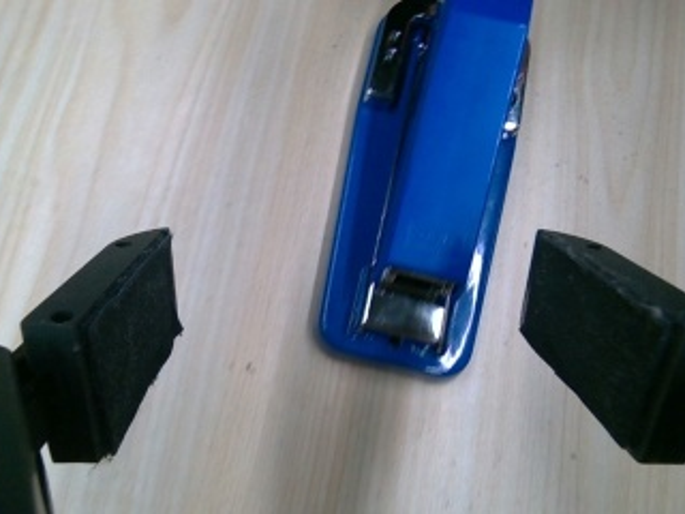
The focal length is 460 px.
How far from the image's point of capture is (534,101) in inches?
7.08

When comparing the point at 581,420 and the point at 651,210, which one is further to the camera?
the point at 651,210

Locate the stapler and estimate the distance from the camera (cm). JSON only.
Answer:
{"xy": [427, 193], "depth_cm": 12.3}

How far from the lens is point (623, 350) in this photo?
76mm

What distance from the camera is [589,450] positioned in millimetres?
147

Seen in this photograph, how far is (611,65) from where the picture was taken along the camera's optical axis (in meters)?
0.19

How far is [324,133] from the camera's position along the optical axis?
0.558 ft

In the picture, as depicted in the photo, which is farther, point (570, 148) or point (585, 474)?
point (570, 148)

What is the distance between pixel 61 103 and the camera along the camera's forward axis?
16.6cm

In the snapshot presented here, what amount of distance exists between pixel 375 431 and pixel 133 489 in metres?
0.07

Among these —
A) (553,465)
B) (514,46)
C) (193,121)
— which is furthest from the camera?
(193,121)

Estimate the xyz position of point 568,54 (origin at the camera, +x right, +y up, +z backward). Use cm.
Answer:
(8.9, 8.0, -18.7)

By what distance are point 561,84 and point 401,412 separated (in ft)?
0.45

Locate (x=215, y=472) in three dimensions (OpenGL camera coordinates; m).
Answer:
(-0.039, -0.065, -0.138)

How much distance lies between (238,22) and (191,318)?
11.8 cm

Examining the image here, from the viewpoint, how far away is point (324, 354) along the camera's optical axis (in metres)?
0.15

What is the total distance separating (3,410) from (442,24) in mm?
127

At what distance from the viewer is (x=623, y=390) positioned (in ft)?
0.25
